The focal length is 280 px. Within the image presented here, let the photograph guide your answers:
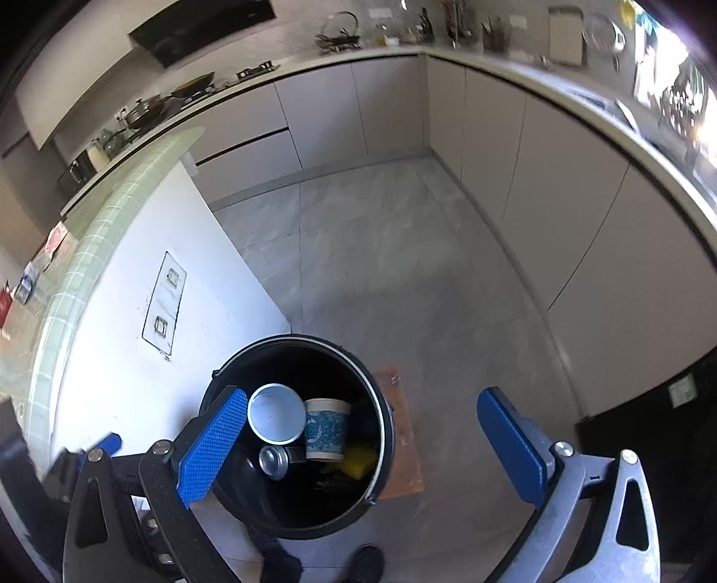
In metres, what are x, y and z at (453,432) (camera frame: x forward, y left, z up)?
(0.825, -0.307, -0.409)

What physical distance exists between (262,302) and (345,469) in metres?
0.66

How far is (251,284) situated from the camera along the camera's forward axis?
2.655 feet

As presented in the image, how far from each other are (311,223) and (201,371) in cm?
115.7

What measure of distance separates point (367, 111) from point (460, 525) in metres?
2.01

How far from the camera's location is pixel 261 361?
333 mm

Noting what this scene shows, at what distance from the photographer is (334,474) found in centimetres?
41.7

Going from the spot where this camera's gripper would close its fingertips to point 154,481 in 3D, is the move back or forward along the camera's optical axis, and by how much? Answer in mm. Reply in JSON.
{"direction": "back", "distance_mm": 80}

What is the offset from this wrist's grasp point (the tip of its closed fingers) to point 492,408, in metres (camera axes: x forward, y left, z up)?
(-0.035, -0.050, -0.002)

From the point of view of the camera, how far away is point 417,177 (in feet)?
5.08

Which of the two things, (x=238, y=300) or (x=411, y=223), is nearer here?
(x=238, y=300)

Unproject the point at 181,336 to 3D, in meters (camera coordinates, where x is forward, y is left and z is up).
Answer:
(0.427, 0.330, -0.048)

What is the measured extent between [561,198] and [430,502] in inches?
40.86

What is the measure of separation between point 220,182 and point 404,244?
1.30 m

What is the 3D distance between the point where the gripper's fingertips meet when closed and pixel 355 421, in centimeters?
27.0

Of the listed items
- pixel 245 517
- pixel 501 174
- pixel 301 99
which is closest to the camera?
pixel 245 517

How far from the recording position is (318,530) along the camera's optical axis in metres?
0.20

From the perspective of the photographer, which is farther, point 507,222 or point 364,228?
point 364,228

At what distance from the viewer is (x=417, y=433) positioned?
842 mm

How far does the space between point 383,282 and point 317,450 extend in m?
0.91

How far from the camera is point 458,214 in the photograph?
1.33m

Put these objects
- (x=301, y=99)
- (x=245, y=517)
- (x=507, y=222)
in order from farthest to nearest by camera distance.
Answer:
(x=301, y=99) > (x=507, y=222) > (x=245, y=517)

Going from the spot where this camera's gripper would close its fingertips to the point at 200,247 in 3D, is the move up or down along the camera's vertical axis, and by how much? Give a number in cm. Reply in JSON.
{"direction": "up", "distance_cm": 17.9}

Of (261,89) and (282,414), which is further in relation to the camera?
(261,89)

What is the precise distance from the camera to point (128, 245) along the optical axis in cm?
31.1

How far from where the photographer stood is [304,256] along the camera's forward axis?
1.32 m

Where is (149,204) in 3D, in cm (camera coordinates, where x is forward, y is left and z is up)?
(36.5, 38.6, 19.1)
